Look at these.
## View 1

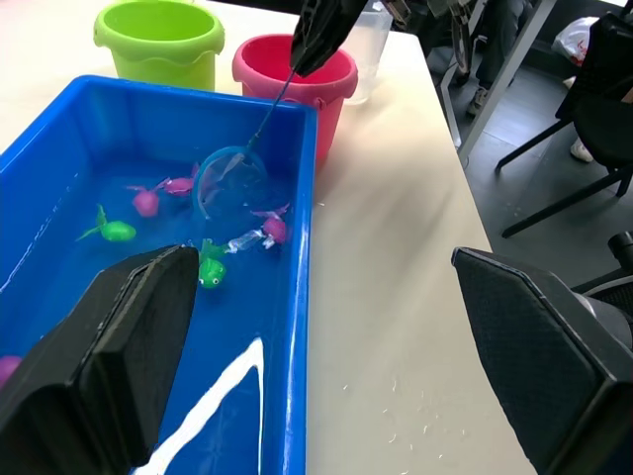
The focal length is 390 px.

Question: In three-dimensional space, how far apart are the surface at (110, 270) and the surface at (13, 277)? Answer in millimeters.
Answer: 213

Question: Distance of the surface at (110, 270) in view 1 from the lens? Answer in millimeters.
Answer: 72

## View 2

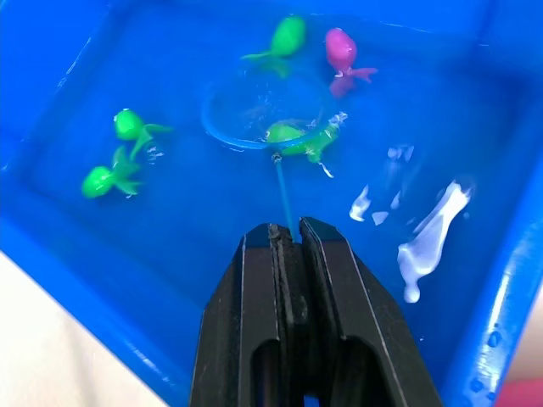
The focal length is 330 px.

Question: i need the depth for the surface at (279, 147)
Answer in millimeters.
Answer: 153

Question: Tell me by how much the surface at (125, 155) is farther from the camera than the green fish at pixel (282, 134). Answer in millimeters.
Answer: 33

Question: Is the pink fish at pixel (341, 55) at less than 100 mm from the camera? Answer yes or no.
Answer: No

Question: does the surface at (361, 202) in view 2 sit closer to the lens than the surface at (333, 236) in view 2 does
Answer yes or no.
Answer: No

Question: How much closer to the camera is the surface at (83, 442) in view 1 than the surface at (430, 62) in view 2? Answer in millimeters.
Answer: 96

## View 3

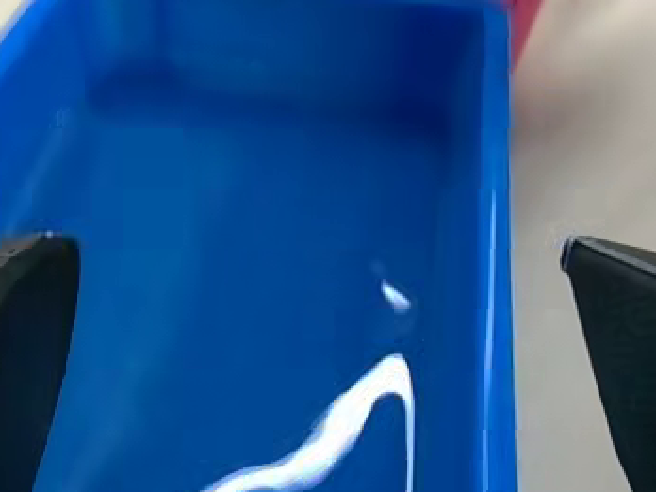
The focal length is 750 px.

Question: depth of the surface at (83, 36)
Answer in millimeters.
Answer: 326

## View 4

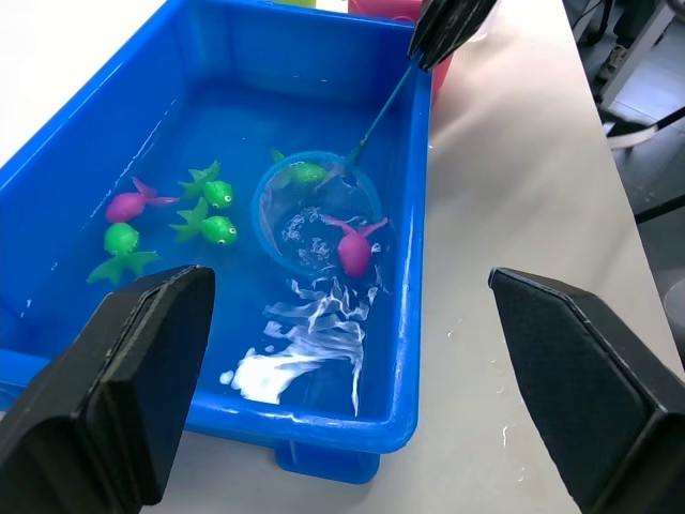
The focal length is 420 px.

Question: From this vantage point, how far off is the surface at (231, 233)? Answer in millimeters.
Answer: 237

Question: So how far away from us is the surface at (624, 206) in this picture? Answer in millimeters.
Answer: 333

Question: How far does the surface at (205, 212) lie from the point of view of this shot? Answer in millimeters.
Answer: 252

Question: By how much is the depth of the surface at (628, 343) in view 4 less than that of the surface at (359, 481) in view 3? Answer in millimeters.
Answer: 165

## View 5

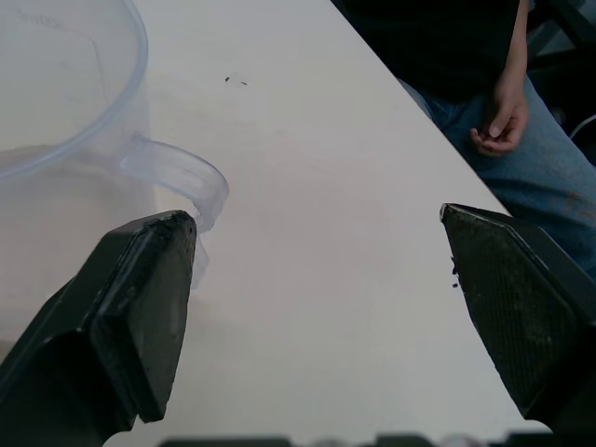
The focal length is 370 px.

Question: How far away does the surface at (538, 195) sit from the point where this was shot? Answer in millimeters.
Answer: 678

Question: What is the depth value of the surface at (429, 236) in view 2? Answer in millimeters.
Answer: 128

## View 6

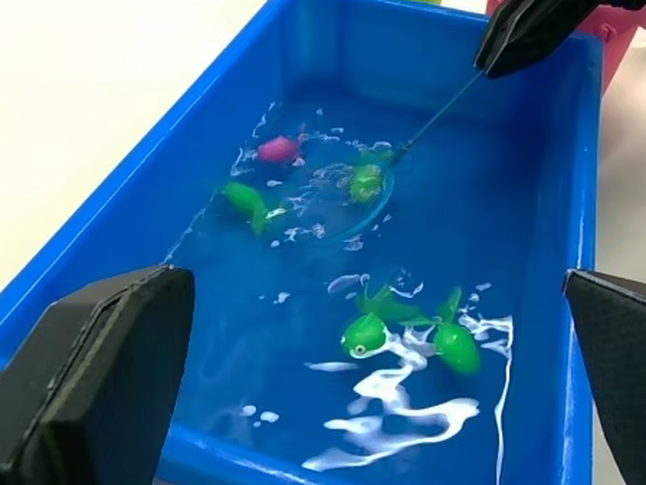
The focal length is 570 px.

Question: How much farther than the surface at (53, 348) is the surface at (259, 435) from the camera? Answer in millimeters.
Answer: 149

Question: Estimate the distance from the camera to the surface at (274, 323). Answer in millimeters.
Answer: 248

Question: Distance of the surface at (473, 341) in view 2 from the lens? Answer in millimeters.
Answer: 79

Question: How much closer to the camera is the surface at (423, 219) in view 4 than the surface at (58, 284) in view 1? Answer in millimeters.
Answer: 47

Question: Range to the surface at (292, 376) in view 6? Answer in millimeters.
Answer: 231

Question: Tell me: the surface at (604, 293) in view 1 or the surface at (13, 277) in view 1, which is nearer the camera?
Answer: surface at (13, 277) in view 1

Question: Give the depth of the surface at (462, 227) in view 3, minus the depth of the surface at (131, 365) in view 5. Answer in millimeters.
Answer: 191

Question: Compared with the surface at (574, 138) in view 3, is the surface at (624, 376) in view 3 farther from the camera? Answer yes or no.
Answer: No

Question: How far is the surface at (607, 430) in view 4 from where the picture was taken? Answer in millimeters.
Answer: 63

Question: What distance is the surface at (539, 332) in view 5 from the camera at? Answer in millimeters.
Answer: 63

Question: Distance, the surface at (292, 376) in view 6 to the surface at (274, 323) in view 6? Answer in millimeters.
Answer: 27

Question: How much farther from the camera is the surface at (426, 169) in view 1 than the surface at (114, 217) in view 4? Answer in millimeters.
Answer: 170

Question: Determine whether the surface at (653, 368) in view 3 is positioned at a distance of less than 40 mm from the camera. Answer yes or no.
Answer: No

